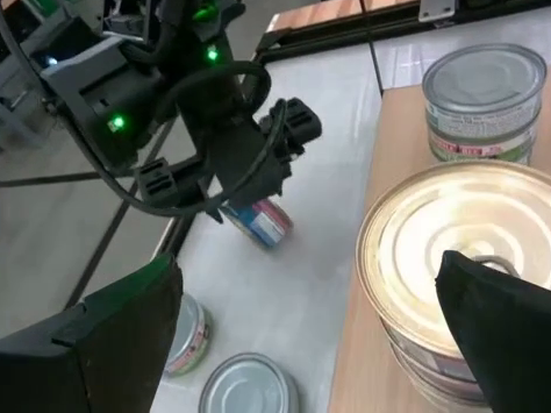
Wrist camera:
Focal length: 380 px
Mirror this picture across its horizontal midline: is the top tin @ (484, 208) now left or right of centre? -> Right
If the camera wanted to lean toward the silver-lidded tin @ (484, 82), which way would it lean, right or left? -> Right
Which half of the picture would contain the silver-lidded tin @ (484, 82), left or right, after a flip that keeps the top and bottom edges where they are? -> Left
